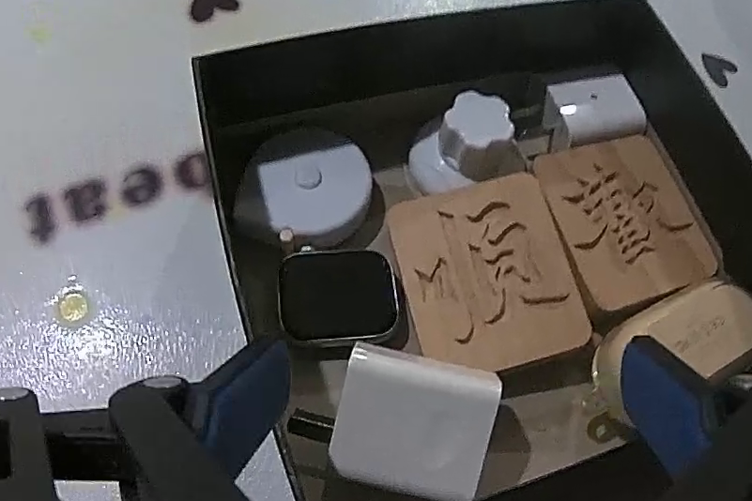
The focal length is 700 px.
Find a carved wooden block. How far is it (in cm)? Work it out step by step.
Pixel: (491, 290)
Opposite edges: (464, 189), (513, 369)
Span in the image = √((513 - 464)² + (369 - 189)²) = 187 px
Physical span ≈ 7.4 cm
Depth = focal length × physical span / span in the image = 700 × 7.4 / 187 = 27.7 cm
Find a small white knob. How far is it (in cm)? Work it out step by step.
Pixel: (475, 138)
Opposite edges: (456, 169), (500, 98)
Span in the image = √((500 - 456)² + (169 - 98)²) = 84 px
Physical span ≈ 3.5 cm
Depth = focal length × physical span / span in the image = 700 × 3.5 / 84 = 29.2 cm
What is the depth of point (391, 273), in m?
0.27
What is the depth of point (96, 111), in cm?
29.8
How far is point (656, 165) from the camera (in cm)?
30.7
